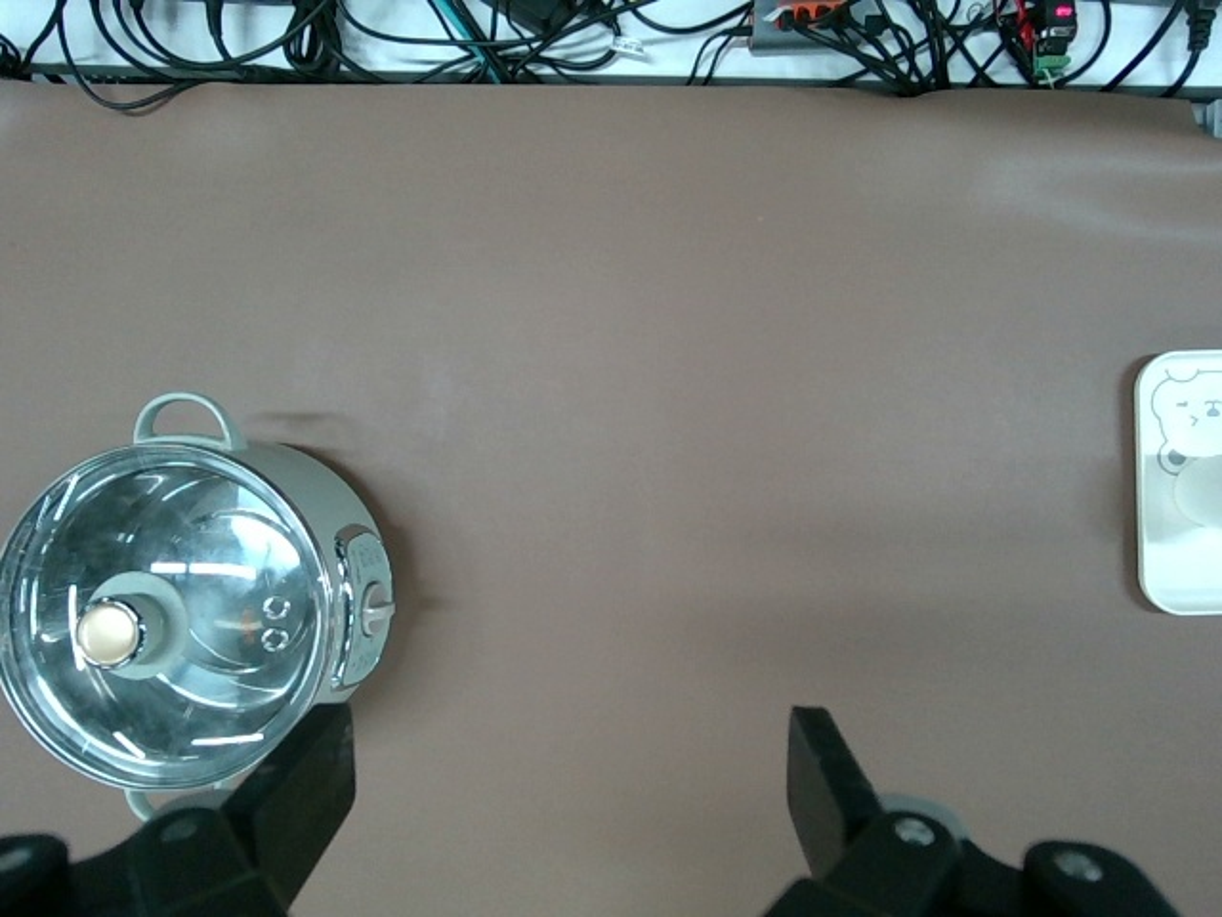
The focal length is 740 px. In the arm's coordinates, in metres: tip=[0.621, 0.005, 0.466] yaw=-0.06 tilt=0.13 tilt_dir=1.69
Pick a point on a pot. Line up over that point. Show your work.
Pot: pixel (184, 604)
Going straight down, the gripper lands at: (619, 560)
Error right in the image ~ -0.286 m
Error up in the image ~ -0.013 m
Image right, in the arm's axes = (cos(yaw), sin(yaw)) = (cos(-0.06), sin(-0.06)) = (0.998, -0.060)
Image up, in the arm's axes = (-sin(yaw), cos(yaw)) = (0.060, 0.998)
Move = error right * image right + error up * image up = -0.286 * (0.998, -0.060) + (-0.013) * (0.060, 0.998) = (-0.286, 0.004) m
Goal = tip + move = (0.621, 0.005) + (-0.286, 0.004) = (0.335, 0.009) m
Distance to move = sqrt((-0.286)**2 + 0.004**2) = 0.286 m
Already lined up (within 0.02 m)? 0.286 >= 0.02, so no
